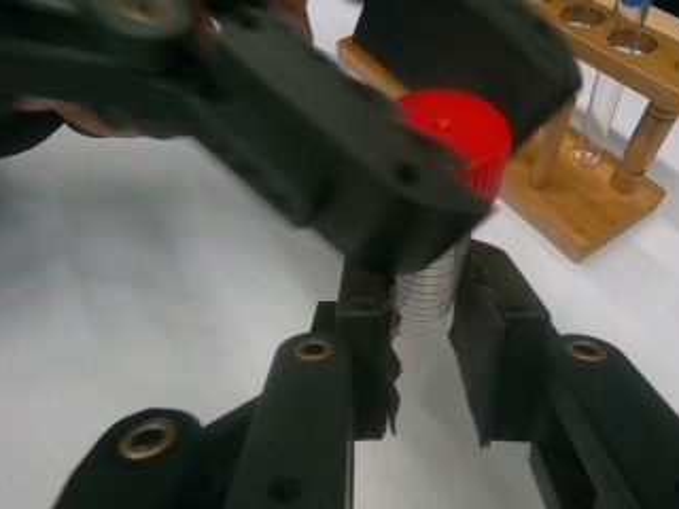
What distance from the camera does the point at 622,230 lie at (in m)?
0.23

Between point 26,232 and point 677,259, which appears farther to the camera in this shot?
point 26,232

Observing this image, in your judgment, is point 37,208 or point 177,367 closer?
point 177,367

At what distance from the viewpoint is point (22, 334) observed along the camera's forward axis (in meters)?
0.23

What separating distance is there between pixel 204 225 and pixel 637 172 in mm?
236

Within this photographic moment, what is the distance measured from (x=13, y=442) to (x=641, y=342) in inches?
10.99

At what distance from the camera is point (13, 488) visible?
0.19 metres

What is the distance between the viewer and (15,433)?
8.08 inches

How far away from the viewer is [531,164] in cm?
25.7

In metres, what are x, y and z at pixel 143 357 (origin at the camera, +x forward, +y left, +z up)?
(0.222, 0.091, -0.048)

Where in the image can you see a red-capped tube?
(463, 126)

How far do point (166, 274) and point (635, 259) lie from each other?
0.25 meters

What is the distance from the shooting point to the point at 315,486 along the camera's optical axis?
1.89 inches

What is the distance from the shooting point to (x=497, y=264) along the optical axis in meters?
0.09

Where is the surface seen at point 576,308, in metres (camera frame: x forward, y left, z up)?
(0.218, -0.116, -0.027)

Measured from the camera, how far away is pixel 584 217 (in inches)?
9.09

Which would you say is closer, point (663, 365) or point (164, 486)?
point (164, 486)

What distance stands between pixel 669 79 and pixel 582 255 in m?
0.09
